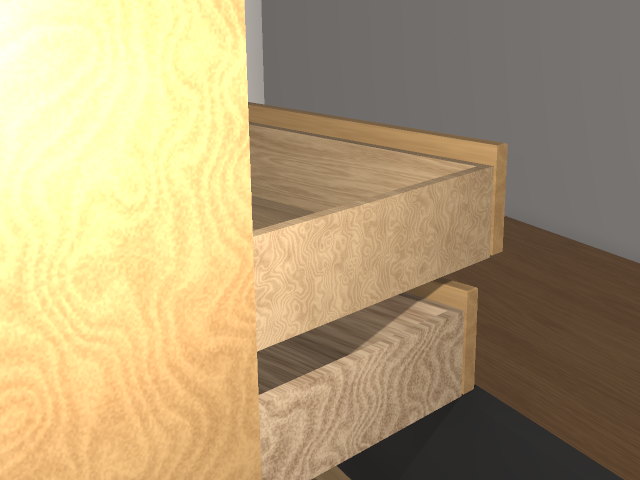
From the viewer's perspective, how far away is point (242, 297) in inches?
17.74

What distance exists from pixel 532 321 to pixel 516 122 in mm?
1215

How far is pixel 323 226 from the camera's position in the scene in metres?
0.517

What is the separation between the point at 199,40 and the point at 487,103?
371.6cm

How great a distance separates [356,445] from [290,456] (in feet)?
0.189

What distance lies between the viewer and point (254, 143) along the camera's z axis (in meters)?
0.779

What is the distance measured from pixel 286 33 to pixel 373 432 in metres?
5.037

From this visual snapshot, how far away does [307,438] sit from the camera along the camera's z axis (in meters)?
0.545

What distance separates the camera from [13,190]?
0.354 m

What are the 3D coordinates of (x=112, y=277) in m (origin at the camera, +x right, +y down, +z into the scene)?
(-0.087, 0.016, 0.395)

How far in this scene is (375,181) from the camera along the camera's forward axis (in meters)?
0.692

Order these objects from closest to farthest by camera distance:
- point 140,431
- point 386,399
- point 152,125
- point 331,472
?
point 152,125 < point 140,431 < point 386,399 < point 331,472

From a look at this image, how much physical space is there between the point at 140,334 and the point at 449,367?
0.927 ft

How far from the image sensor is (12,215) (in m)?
0.356

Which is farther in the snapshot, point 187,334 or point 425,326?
point 425,326

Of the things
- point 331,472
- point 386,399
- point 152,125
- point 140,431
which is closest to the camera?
point 152,125

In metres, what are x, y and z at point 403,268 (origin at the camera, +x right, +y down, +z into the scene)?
(0.051, 0.017, 0.577)

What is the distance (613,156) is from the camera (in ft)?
11.289

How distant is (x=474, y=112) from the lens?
160.97 inches

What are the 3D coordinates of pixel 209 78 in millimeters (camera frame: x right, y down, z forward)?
(-48, -70, 409)

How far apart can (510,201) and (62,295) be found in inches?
146.31

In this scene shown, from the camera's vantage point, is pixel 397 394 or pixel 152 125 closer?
pixel 152 125
